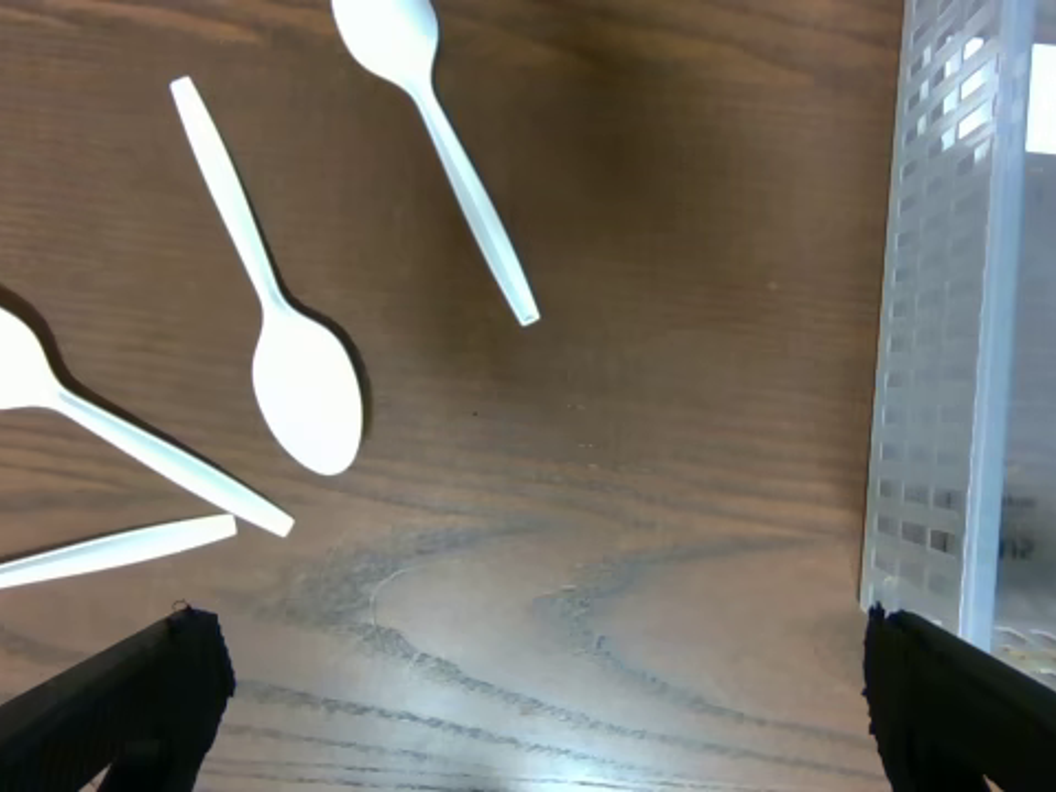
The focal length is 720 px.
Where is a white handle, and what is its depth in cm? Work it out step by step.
Pixel: (152, 452)
Edges: (58, 399), (288, 527)
Apparent size = √((288 − 58)² + (527 − 399)²) = 263 px
Real size ≈ 10.2 cm
Depth = focal length × real size ÷ apparent size = 720 × 10.2 ÷ 263 = 27.9 cm
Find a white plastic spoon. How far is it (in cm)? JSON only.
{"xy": [304, 372], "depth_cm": 27.8}
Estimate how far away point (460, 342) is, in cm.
28.3
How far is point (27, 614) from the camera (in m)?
0.274
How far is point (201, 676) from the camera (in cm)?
9.0
